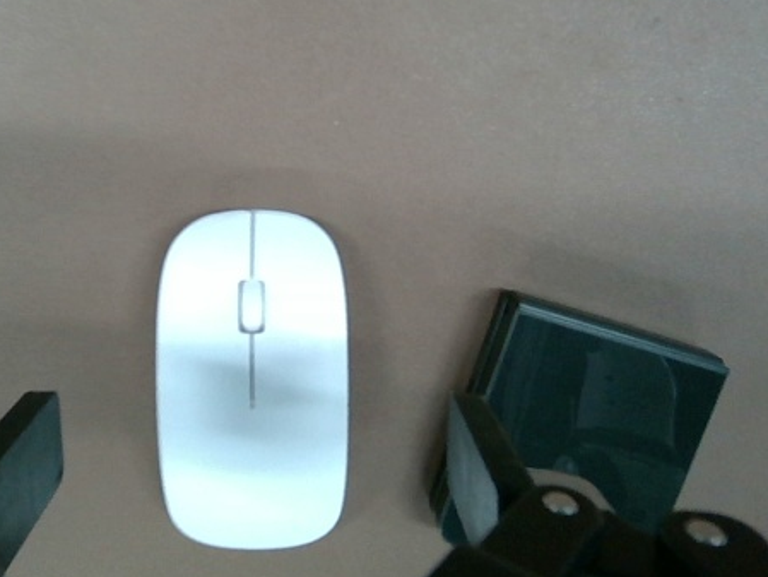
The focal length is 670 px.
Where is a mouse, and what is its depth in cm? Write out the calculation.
Pixel: (252, 322)
Endpoints: (252, 209), (252, 548)
Span in the image = 548 − 209 = 339 px
Actual span ≈ 10.0 cm
Depth = focal length × actual span / span in the image = 670 × 10.0 / 339 = 19.8 cm
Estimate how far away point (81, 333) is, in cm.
21.3
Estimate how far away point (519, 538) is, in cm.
9.9
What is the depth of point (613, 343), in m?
0.200
